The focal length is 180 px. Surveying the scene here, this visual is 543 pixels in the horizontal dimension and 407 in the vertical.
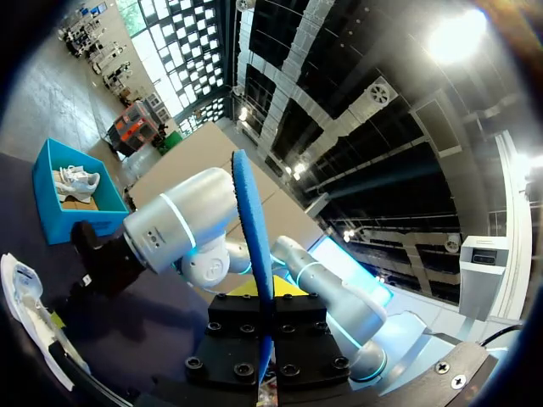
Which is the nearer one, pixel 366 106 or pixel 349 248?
pixel 366 106

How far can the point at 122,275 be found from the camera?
0.164m

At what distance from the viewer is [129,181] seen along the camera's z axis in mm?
2633

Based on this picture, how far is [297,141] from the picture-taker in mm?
6346

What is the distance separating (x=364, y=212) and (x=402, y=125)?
372.1 cm

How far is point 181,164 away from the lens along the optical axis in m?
2.201

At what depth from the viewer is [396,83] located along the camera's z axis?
2.181 metres

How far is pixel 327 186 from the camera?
6.811m

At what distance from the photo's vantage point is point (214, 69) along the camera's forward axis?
5885 mm

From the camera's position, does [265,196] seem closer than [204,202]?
No

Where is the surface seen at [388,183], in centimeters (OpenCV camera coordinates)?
(304.2, -62.4, 387.8)

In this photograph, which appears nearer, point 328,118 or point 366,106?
point 366,106

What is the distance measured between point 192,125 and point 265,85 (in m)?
3.784

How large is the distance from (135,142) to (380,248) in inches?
344.24

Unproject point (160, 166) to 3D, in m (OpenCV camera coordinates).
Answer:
(-1.546, -0.583, 2.160)

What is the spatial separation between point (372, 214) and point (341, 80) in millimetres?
4495

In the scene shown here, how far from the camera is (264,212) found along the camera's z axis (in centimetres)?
217.9
